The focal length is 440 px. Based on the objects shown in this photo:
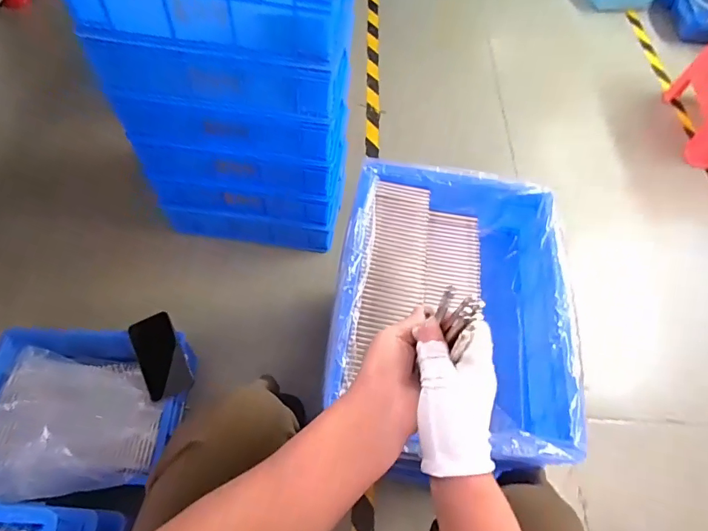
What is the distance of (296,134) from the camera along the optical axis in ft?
2.640

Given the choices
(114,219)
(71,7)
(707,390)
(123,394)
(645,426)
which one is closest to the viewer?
(71,7)

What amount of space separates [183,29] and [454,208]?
0.504m

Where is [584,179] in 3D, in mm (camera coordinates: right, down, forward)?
(851, -320, 1624)

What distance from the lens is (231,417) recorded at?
16.32 inches

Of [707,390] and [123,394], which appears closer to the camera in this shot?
[123,394]

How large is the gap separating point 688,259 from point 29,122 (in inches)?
78.78

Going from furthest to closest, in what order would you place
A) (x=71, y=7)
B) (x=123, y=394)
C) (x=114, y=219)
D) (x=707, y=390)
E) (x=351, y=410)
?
(x=114, y=219), (x=707, y=390), (x=123, y=394), (x=71, y=7), (x=351, y=410)

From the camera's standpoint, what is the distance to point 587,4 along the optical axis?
1.626 metres

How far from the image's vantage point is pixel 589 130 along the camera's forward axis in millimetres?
1627

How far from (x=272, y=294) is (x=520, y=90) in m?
1.437

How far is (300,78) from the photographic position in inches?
27.13

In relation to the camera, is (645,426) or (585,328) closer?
(645,426)

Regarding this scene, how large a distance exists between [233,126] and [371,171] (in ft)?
1.009

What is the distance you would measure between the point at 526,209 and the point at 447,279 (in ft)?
0.550

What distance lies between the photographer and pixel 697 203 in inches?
50.61

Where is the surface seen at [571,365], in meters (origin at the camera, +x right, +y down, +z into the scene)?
(0.268, 0.123, 0.540)

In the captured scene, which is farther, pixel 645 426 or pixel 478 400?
pixel 645 426

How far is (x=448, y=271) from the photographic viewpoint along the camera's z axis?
69.7cm

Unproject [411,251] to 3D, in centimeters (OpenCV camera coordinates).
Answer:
(8.8, -2.2, 66.6)

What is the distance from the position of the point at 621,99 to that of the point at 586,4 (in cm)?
41.0

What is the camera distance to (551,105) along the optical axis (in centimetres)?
173.9

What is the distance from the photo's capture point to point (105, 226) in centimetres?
147.3
